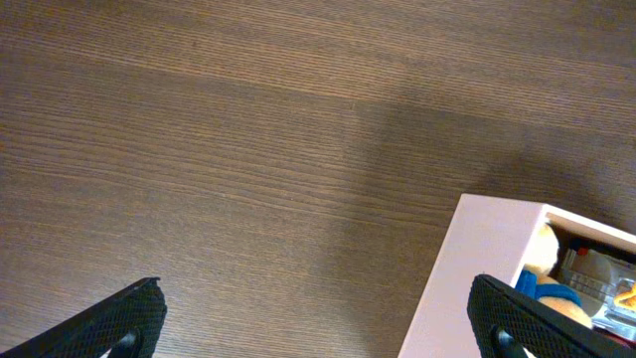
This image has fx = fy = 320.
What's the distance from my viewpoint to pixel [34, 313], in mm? 289 mm.
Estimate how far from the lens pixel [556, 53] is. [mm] 278 mm.
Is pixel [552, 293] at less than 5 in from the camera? No.
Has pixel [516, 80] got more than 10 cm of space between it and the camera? Yes.
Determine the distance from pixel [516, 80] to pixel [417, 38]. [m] 0.093 m.
